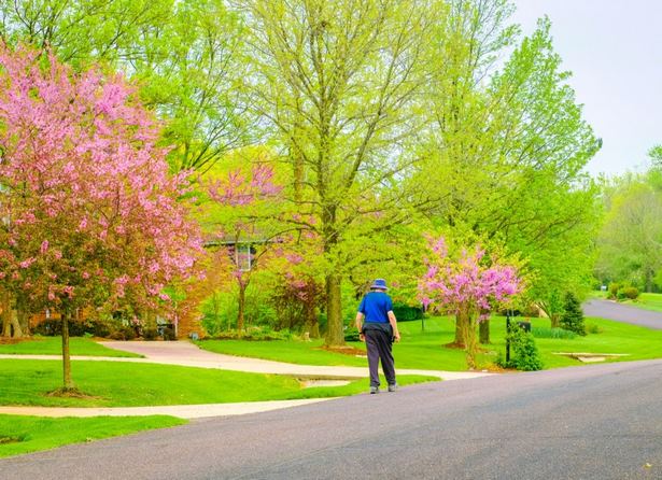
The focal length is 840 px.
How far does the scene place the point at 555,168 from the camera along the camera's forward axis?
122 feet

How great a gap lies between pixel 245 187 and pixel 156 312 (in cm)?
1950

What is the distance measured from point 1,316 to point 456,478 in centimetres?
3078

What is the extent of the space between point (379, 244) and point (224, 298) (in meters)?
18.5

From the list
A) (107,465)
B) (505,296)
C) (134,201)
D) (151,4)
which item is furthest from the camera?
(151,4)

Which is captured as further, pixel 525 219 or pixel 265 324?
pixel 265 324

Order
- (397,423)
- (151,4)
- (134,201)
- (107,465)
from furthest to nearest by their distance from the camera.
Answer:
(151,4) > (134,201) > (397,423) > (107,465)

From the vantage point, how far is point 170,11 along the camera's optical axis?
117 ft

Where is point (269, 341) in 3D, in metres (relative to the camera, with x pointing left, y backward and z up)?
(2.64, -36.12, -4.38)

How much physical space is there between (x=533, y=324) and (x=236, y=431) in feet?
164

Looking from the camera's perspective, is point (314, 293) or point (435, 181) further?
point (314, 293)

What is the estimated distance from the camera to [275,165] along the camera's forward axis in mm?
31203

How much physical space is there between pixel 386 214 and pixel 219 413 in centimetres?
1696

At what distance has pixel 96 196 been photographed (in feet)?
52.9

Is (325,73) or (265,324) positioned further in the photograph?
(265,324)

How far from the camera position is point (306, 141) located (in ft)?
96.3

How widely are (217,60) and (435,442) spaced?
31.0 meters

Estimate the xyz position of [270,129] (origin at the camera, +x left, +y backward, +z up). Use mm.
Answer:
(2177, -30297, 3985)

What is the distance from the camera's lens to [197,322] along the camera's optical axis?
44188mm

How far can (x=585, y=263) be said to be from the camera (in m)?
39.4

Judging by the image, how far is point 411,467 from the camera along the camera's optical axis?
24.4 ft

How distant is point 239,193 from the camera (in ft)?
120

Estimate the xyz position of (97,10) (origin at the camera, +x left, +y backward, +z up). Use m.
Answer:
(9.10, -32.69, 8.96)
